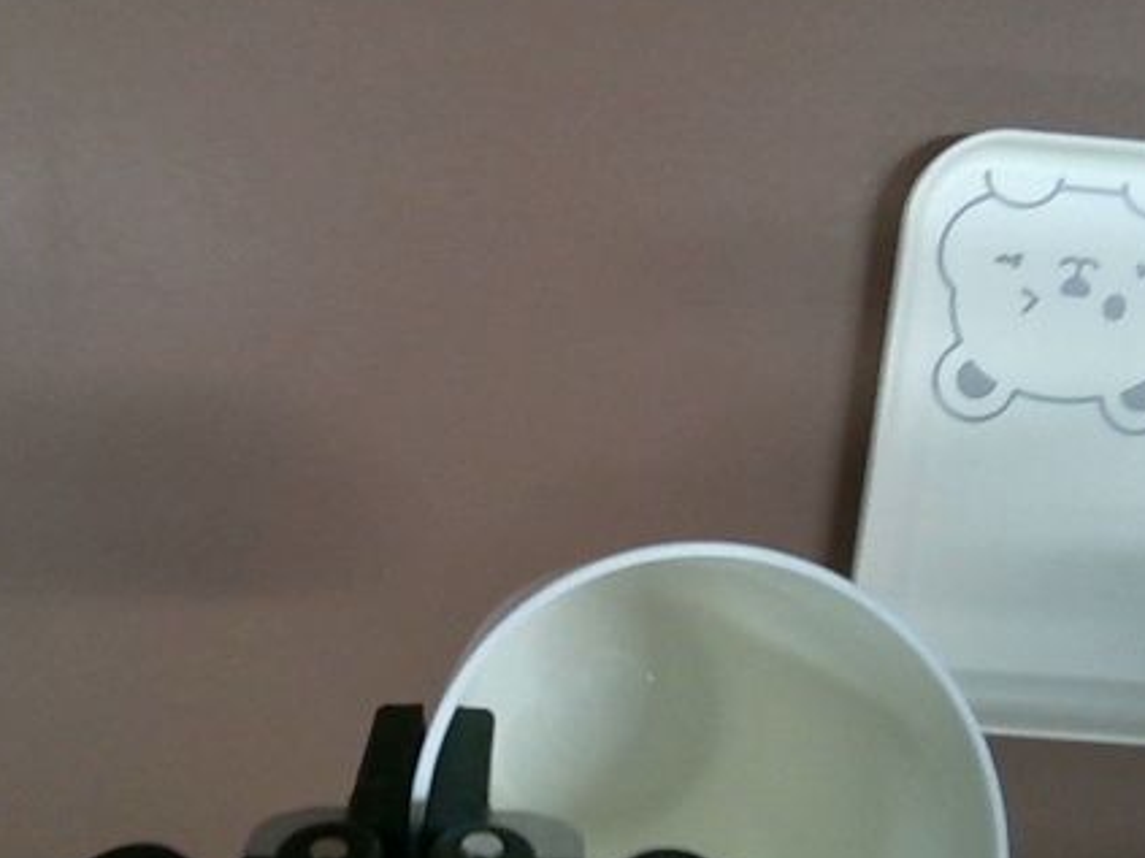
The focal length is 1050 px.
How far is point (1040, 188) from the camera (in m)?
0.372
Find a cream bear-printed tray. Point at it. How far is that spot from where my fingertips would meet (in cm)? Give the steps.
Where the fingertips would meet: at (429, 803), depth ≈ 16.4 cm
Cream bear-printed tray: at (1111, 504), depth ≈ 39.1 cm
Forward = object depth − fingertip depth = 39.1 − 16.4 = 22.7 cm
Right of the fingertips ≈ 24.1 cm
Down from the fingertips ≈ -2.6 cm
Total distance = √(forward² + right² + down²) = √(22.7² + 24.1² + (-2.6)²) = 33.2 cm
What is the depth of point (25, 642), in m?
0.405
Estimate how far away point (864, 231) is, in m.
0.378
